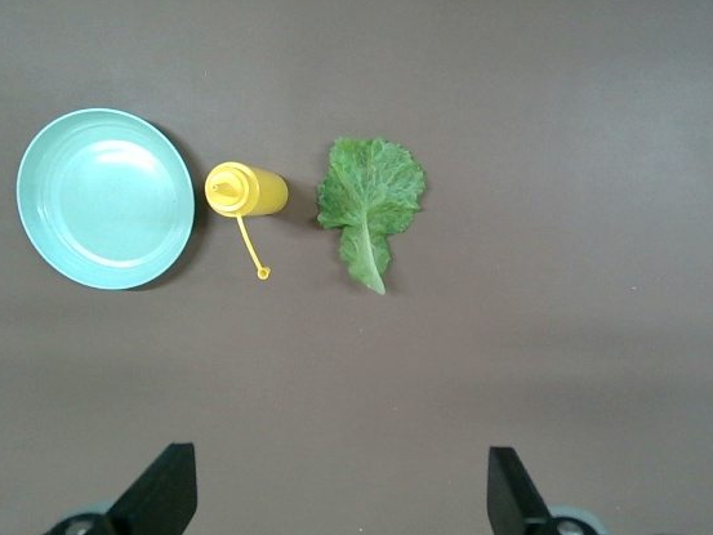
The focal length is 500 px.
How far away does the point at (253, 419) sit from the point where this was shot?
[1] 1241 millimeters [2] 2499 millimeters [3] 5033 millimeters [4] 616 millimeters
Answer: 4
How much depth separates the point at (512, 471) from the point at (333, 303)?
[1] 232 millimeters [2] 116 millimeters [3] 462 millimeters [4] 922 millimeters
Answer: 3
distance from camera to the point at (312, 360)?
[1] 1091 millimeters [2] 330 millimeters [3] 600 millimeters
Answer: 3
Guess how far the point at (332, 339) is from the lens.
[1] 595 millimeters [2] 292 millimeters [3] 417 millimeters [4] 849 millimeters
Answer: 1
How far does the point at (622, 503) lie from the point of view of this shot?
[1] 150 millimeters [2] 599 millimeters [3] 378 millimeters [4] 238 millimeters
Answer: 2
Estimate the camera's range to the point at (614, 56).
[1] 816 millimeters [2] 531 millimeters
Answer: 2
